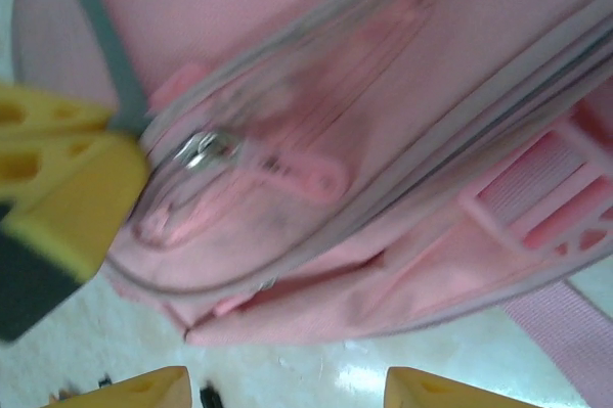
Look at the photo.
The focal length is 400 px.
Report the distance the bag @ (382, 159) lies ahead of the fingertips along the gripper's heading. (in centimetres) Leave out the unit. 4.0
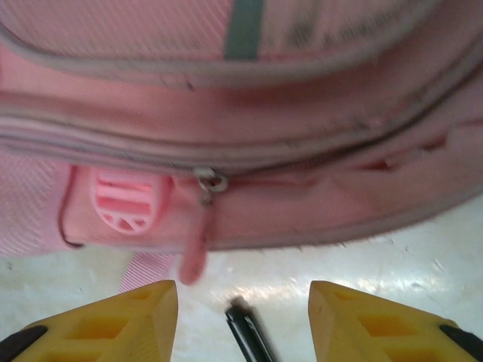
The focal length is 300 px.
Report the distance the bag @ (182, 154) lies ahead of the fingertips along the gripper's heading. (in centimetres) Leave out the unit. 2.6
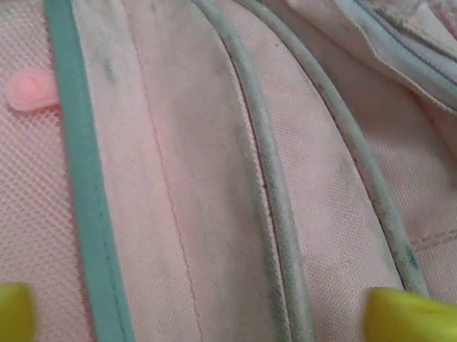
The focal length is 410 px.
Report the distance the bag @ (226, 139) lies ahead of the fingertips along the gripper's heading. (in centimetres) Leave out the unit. 3.3
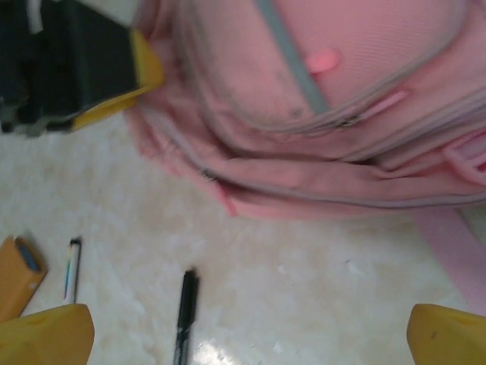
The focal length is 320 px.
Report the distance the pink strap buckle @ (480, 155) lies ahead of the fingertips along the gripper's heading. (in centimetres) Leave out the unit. 9.5
